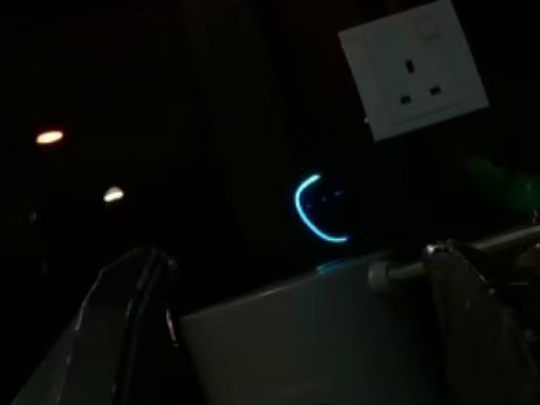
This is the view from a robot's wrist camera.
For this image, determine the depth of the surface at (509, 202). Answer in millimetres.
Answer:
443 mm
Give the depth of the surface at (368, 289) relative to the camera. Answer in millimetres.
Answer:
377 mm
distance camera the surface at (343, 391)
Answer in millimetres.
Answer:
367 mm
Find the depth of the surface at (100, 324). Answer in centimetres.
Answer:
8.4 cm
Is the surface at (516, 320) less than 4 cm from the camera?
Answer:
no
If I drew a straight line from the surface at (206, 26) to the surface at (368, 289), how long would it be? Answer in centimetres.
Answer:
26.2 cm
